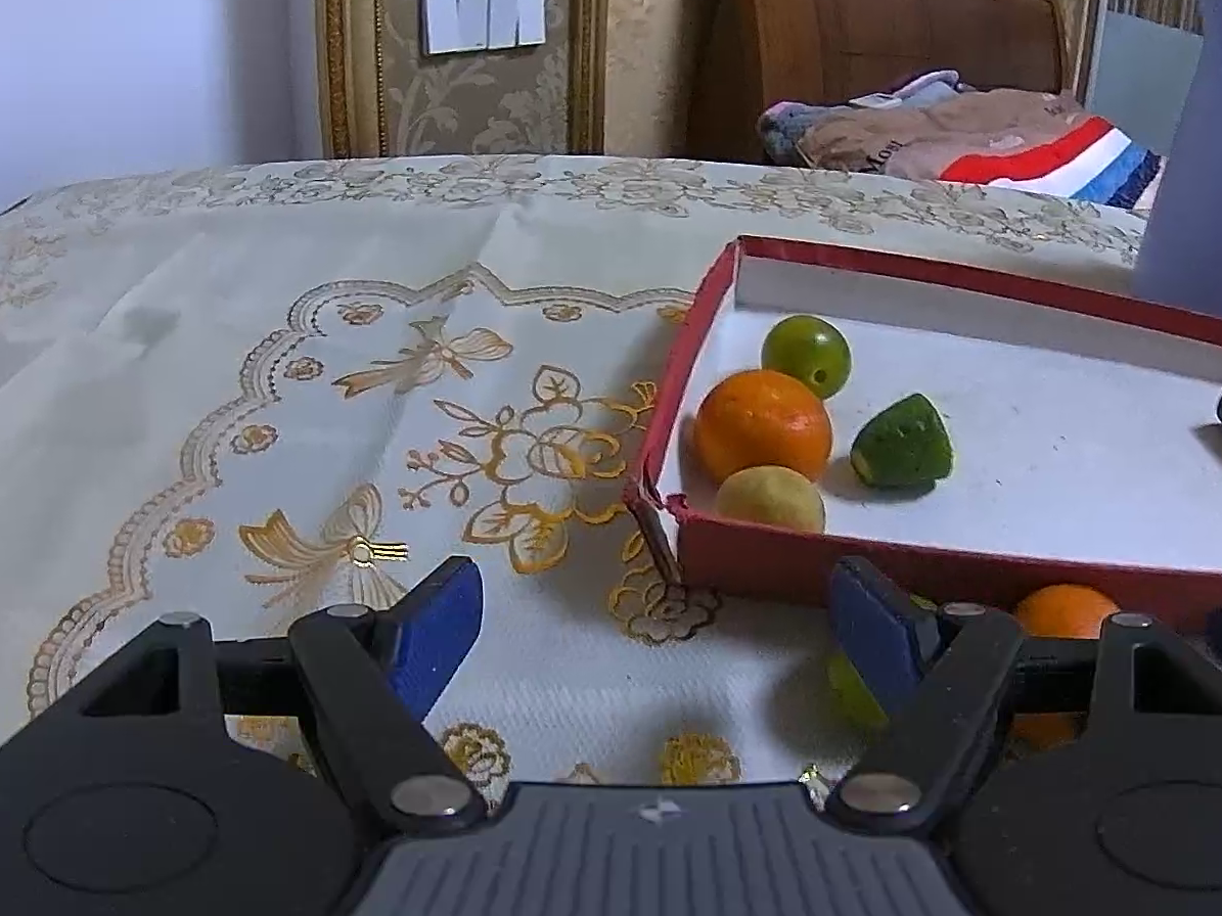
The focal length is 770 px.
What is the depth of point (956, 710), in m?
0.073
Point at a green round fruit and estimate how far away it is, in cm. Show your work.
Position in the image: (806, 357)
Edge pixels: (768, 331), (850, 374)
Apparent span = sqrt((850 - 768)^2 + (374 - 331)^2) = 93 px
Actual span: about 3.5 cm
Depth = focal length * actual span / apparent span = 770 * 3.5 / 93 = 29.0 cm
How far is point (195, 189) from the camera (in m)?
0.507
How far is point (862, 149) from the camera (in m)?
1.030
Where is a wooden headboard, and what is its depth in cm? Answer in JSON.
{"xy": [870, 14], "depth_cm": 131.3}
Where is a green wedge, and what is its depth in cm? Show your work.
Position in the image: (906, 442)
Edge pixels: (860, 483), (945, 424)
Apparent span = sqrt((945 - 860)^2 + (483 - 424)^2) = 103 px
Actual span: about 3.4 cm
Depth = focal length * actual span / apparent span = 770 * 3.4 / 103 = 25.4 cm
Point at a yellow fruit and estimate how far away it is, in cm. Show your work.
Position in the image: (770, 500)
Edge pixels: (719, 487), (825, 505)
Apparent span = sqrt((825 - 719)^2 + (505 - 487)^2) = 108 px
Actual span: about 3.0 cm
Depth = focal length * actual span / apparent span = 770 * 3.0 / 108 = 21.4 cm
